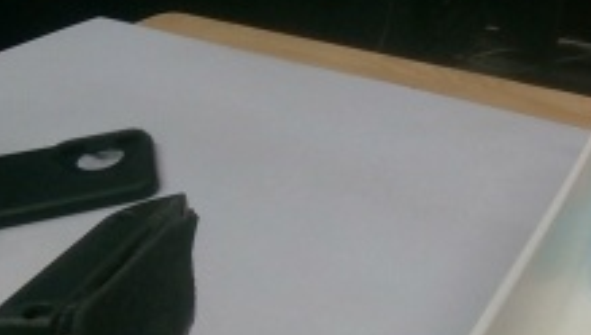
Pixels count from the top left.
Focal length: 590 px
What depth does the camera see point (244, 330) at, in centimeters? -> It's 27.8 centimeters away.
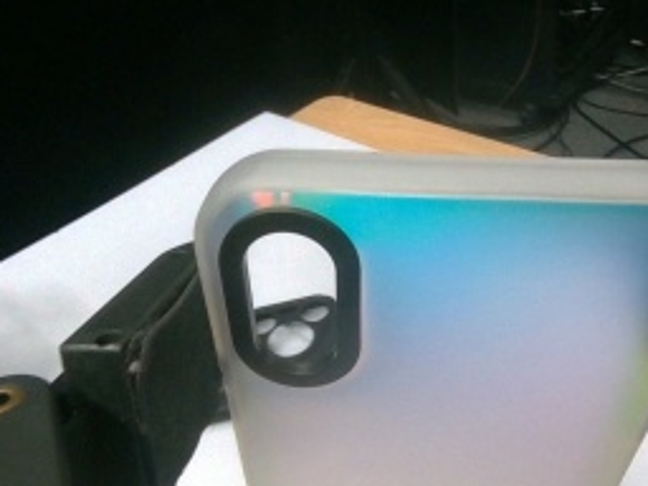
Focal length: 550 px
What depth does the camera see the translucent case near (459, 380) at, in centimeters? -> It's 7.5 centimeters away.
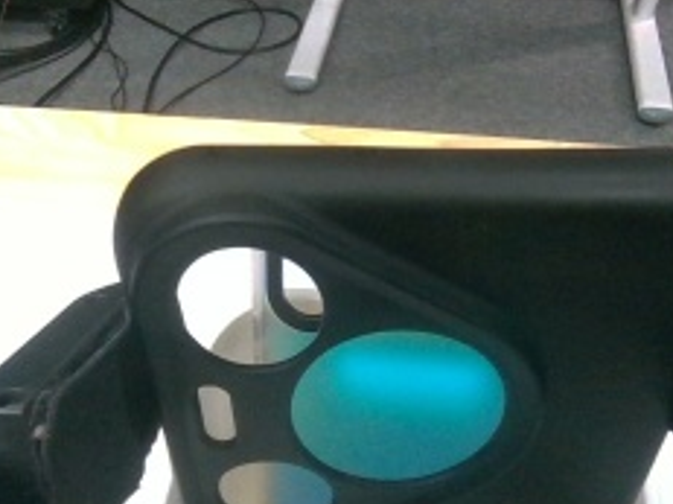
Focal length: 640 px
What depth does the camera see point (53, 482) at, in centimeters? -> It's 6.8 centimeters away.
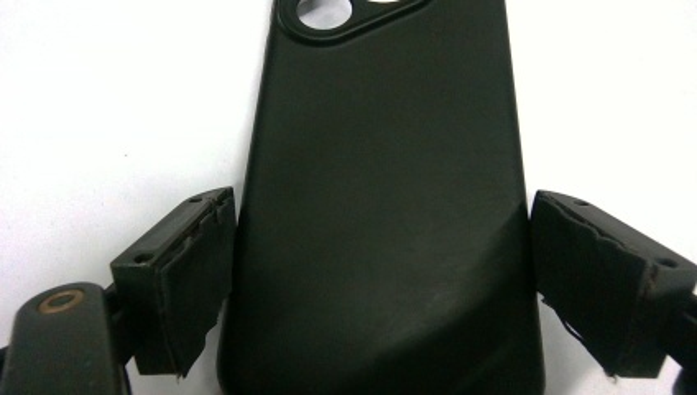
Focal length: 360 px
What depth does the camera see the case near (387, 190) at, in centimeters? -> It's 9.2 centimeters away.
